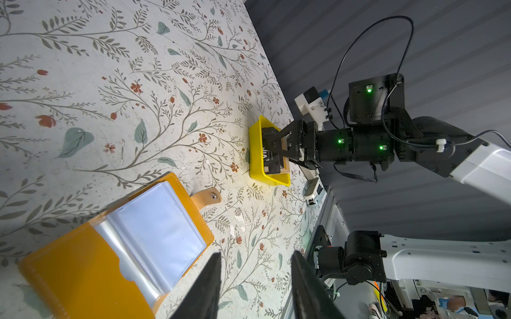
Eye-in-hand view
### How much reach is still needed along the approach axis to get level with the yellow tray seen at (274, 180)? In m, please.
0.233

### How far laterally do the gripper fingers have to travel to be aligned with the yellow tray seen at (274, 180)? In m, please. Count right as positive.
+0.040

